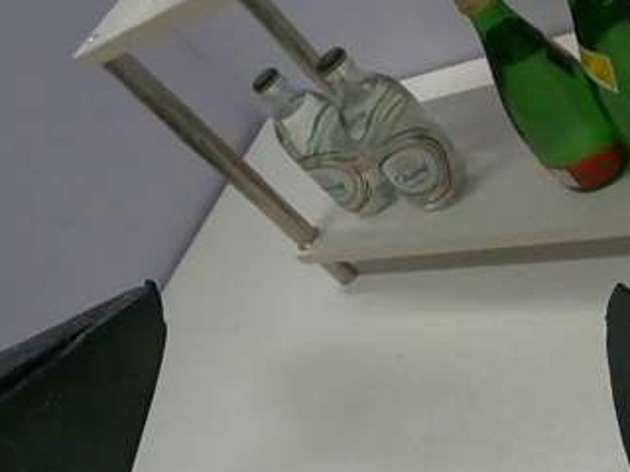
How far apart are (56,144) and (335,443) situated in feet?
1.914

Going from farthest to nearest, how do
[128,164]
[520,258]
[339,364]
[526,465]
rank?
[128,164] > [339,364] > [520,258] > [526,465]

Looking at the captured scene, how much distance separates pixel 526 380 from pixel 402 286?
0.200 meters

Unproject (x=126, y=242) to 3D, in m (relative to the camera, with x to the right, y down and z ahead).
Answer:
(-0.254, 0.009, 1.097)

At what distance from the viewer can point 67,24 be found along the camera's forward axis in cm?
106.8

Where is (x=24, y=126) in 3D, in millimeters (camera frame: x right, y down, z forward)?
(-363, -138, 1018)

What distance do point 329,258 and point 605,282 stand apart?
278 millimetres

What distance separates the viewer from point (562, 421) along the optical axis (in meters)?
0.540

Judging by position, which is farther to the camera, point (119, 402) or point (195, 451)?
point (195, 451)

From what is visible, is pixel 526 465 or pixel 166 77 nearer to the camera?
pixel 526 465

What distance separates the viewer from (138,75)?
0.677 m

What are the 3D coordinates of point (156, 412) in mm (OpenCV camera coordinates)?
(-181, 203, 928)

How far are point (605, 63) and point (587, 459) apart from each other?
26.4 centimetres

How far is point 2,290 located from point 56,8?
37.6cm

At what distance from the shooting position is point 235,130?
4.043 feet

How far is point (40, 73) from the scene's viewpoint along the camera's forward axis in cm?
103.7

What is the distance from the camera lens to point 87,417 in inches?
4.76

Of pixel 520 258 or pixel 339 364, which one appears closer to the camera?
pixel 520 258

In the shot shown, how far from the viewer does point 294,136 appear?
69.8 centimetres

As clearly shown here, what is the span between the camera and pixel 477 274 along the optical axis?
696 mm

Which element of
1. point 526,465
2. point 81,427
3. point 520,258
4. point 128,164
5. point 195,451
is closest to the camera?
point 81,427

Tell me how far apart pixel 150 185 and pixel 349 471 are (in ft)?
1.975

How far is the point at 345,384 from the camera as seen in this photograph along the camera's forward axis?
2.387ft
